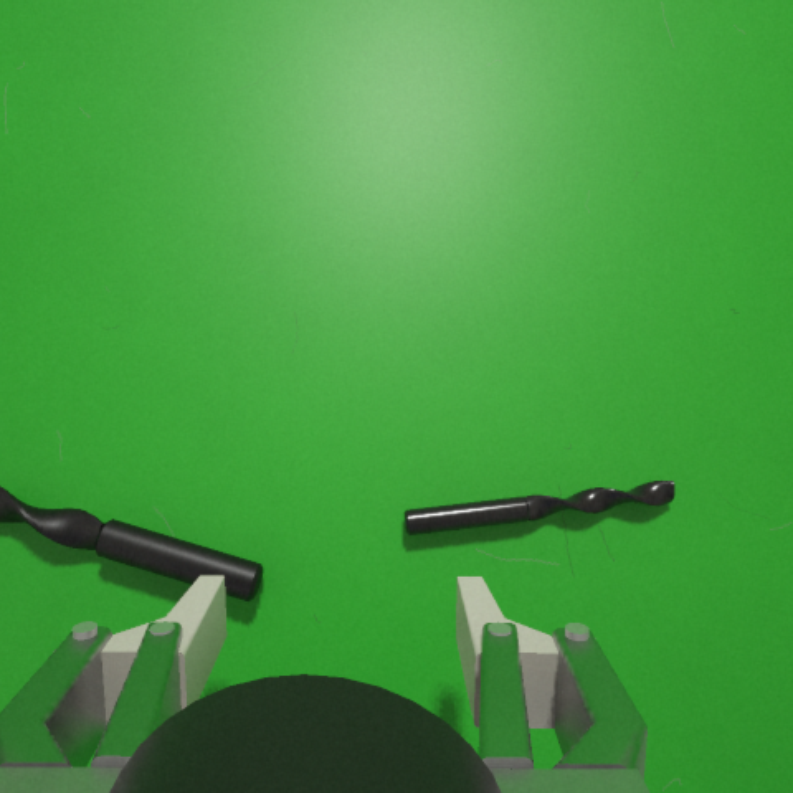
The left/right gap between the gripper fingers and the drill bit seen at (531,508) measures 5.3 cm to the right.
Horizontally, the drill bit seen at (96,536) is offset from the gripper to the left.
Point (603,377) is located 10.8 cm from the end effector's fingertips.
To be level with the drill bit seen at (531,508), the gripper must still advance 3.5 cm.
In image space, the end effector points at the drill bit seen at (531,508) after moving up.
